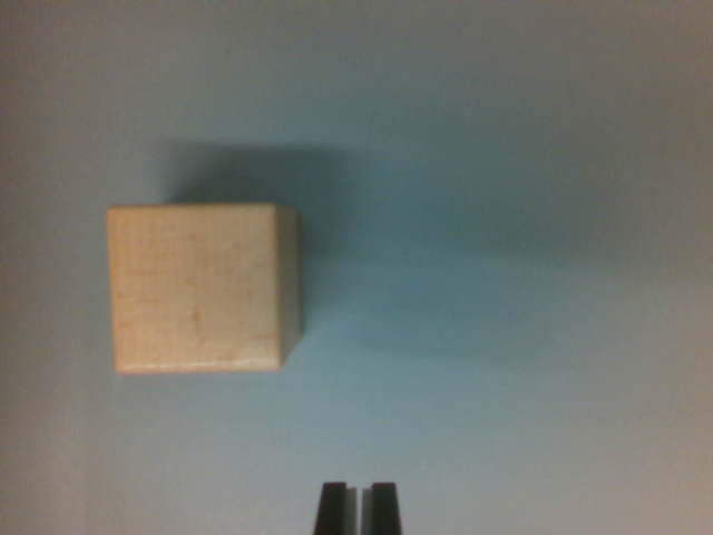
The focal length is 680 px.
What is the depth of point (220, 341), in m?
0.179
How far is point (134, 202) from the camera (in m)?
0.219
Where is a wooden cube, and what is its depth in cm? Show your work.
Position in the image: (204, 273)
Opposite edges: (202, 205), (206, 370)
Span in the image = √((206 - 202)² + (370 - 205)²) = 165 px
Physical span ≈ 4.3 cm
Depth = focal length · physical span / span in the image = 680 · 4.3 / 165 = 17.7 cm
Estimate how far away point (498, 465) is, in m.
0.222
